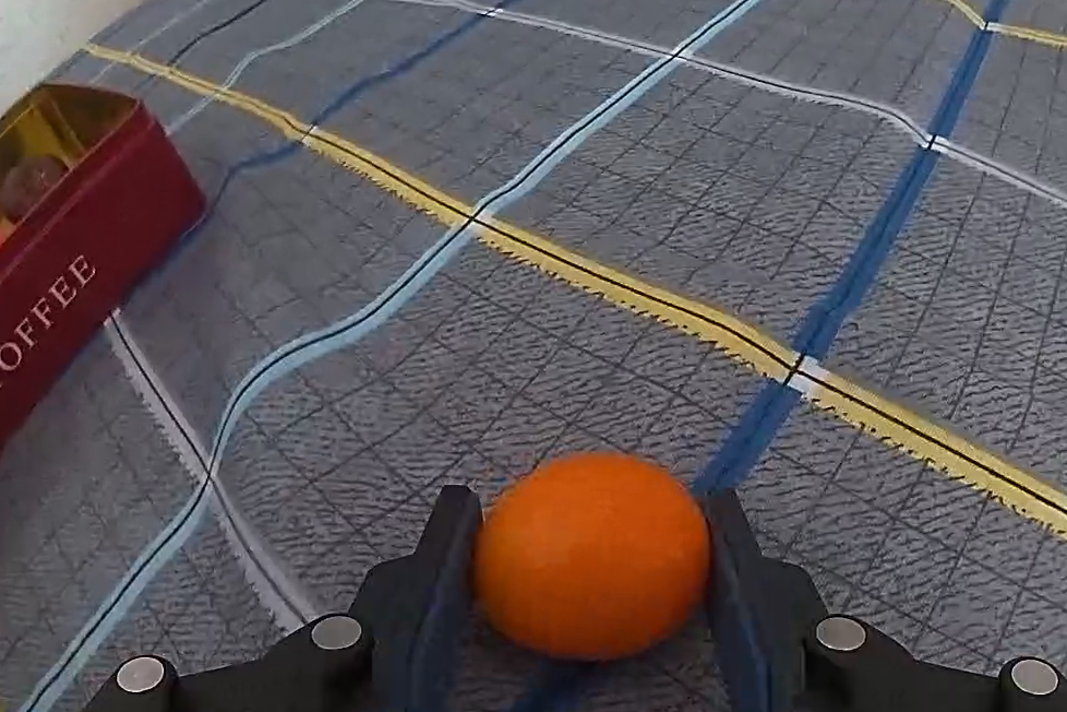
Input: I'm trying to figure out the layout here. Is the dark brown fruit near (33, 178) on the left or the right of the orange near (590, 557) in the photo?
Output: Left.
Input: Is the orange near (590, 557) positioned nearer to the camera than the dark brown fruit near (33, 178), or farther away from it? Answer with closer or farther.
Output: Closer.
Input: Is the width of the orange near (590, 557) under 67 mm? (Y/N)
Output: Y.
